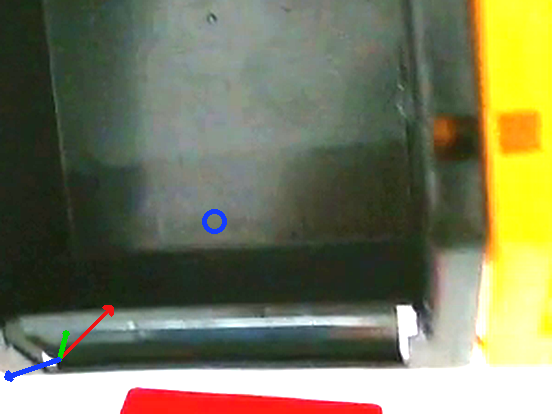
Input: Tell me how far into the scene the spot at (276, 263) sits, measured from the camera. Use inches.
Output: 7.8 in
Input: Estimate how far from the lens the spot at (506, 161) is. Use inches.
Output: 4.5 in
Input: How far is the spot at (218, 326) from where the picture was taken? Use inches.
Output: 6.5 in
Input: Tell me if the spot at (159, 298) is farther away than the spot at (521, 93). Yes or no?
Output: yes
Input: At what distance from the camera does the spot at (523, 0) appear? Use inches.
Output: 4.3 in
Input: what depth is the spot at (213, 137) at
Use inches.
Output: 7.9 in
